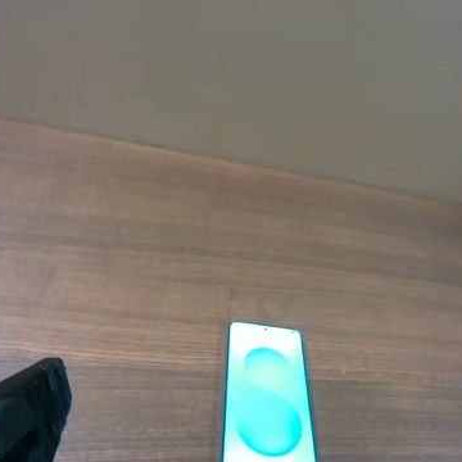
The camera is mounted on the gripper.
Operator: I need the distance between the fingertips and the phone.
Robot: It's 0.246 m.
